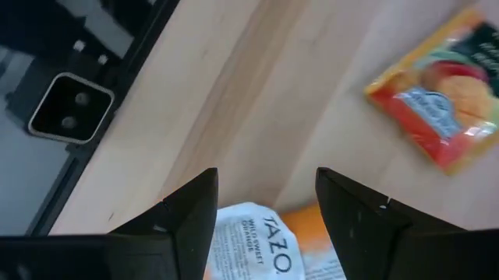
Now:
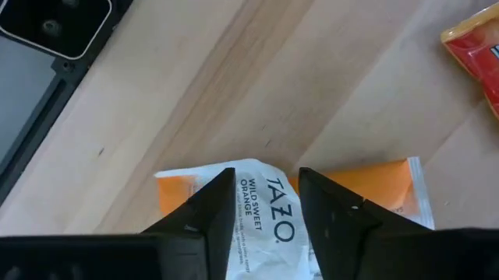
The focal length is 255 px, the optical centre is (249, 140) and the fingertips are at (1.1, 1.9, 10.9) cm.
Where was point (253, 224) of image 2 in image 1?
[255, 258]
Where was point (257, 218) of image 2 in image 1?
[258, 254]
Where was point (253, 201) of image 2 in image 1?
[253, 239]
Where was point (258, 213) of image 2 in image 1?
[259, 249]
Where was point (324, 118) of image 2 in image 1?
[292, 162]
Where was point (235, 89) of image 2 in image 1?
[217, 150]
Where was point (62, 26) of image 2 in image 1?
[76, 119]
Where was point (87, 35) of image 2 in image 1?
[95, 122]
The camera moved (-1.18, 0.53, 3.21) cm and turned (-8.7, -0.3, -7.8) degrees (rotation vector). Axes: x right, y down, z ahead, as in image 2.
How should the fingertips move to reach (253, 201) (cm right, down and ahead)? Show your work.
Same point in image 1: (253, 239)
Lens distortion: small
Corrected for the turn = (253, 239) rotated by (8.7, 0.3, 7.8) degrees = (244, 196)
Disparity in x = 244 - 253 = -9 px, too small to triangulate
Estimated depth ~ 12.0 cm
Right of the camera = (x - centre x) * depth / focal length = (253 - 249) * 12.0 / 255 = 0.2 cm
Down from the camera = (y - centre y) * depth / focal length = (201 - 140) * 12.0 / 255 = 2.9 cm
From the fingertips = (right, down, depth) - fingertips = (0.2, 2.9, 12.0) - (1.1, 1.9, 10.9) = (-0.9, 1.0, 1.1) cm
Between the fingers? maybe
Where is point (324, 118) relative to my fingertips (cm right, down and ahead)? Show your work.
Same point in image 1: (292, 162)
Lens distortion: small
Corrected for the turn = (292, 162) rotated by (8.7, 0.3, 7.8) degrees = (292, 129)
Disparity in x = 292 - 324 = -32 px
Pixels from centre = 292 - 249 = 43 px
Depth = (focal length * move right - pixels from centre * move ahead) / disparity = (255 * (-1.18) - 43 * 3.21) / (-32) = (-300.9 - 138.03) / (-32) = -438.93 / (-32) = 13.7 cm
Right of the camera = (x - centre x) * depth / focal length = (324 - 249) * 13.7 / 255 = 4.0 cm
Down from the camera = (y - centre y) * depth / focal length = (118 - 140) * 13.7 / 255 = -1.2 cm
From the fingertips = (right, down, depth) - fingertips = (4.0, -1.2, 13.7) - (1.1, 1.9, 10.9) = (2.9, -3.1, 2.8) cm
Between the fingers? no
